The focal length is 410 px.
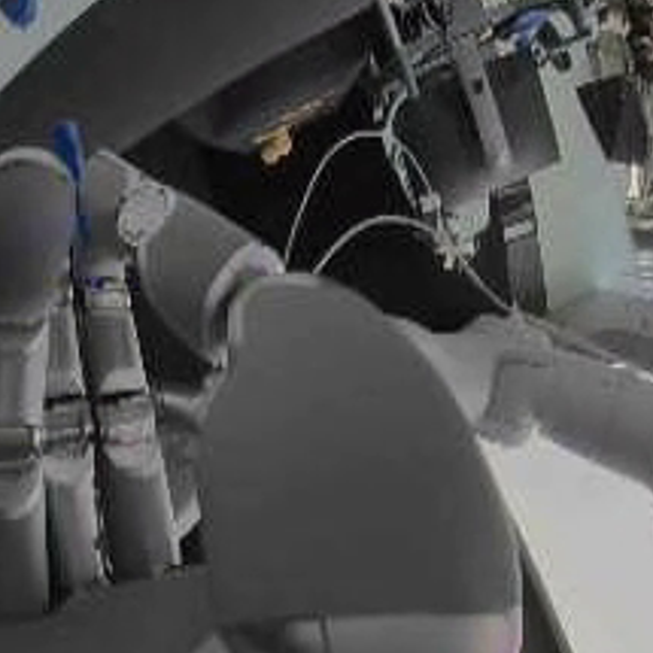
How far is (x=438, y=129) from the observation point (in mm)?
1246

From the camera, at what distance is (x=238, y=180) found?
3138 mm

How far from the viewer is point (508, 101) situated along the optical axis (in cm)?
120.9

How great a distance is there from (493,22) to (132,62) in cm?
115.4

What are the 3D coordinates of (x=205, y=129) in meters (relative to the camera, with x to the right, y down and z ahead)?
(-0.402, -0.568, 1.343)

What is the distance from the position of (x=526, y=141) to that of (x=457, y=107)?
239 millimetres

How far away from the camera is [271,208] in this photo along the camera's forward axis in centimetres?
320.0

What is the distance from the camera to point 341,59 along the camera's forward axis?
135.5 centimetres

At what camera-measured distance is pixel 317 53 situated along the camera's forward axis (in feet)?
4.331

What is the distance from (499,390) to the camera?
436 millimetres

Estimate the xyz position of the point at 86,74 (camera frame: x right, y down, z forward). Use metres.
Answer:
(-0.205, -0.193, 0.301)

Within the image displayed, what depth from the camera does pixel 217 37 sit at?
41.4cm

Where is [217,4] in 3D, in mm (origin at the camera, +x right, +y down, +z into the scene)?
(-85, -244, 331)

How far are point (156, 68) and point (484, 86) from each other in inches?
41.27

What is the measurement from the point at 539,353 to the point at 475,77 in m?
0.943

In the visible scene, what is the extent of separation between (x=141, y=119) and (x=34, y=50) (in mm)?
360

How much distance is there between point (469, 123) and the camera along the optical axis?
1212mm
